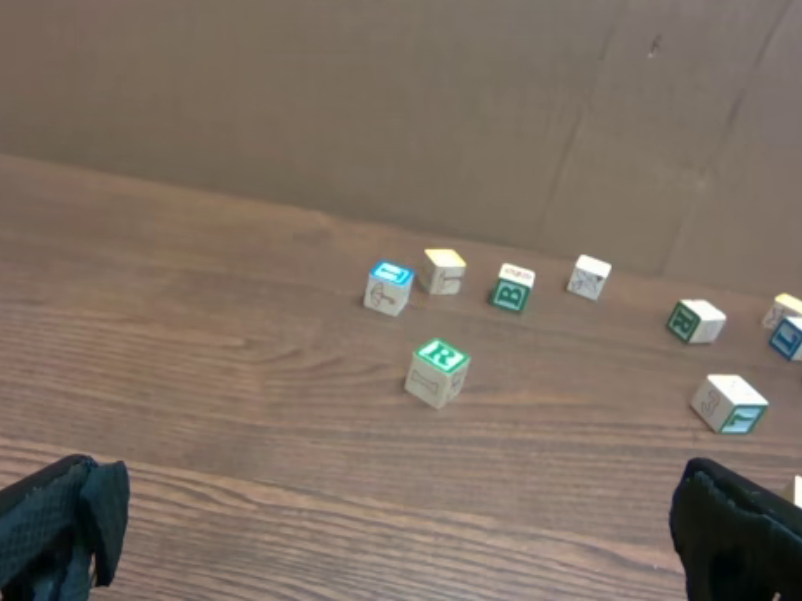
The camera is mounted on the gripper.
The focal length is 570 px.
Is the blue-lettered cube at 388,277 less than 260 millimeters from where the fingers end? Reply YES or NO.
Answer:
NO
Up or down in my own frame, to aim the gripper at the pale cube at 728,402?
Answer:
down
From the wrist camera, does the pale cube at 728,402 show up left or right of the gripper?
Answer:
right
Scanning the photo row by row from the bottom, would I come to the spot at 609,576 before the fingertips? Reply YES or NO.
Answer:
YES
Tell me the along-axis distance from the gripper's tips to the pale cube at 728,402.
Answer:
around 247 millimeters
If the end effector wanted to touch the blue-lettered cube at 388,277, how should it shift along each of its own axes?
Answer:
9 millimeters right / 116 millimeters down / 338 millimeters forward
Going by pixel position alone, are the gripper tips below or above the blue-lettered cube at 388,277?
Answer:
below
